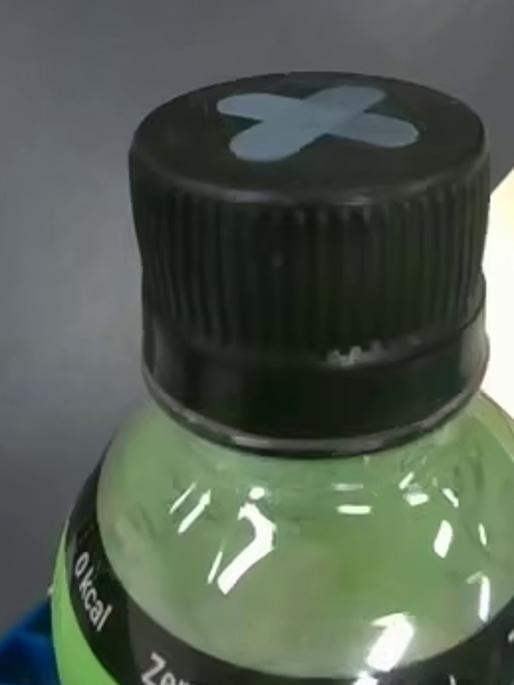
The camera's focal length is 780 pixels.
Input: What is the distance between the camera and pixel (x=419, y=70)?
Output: approximately 129 cm
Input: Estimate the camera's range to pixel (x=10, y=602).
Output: approximately 122 cm
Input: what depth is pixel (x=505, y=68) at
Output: approximately 128 cm
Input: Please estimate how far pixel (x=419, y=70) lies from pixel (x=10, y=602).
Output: approximately 107 cm
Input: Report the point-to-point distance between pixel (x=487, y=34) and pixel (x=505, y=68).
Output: approximately 7 cm
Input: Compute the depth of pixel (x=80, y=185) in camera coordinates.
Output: approximately 131 cm
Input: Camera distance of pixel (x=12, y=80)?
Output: approximately 134 cm
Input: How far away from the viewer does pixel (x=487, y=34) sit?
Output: approximately 129 cm
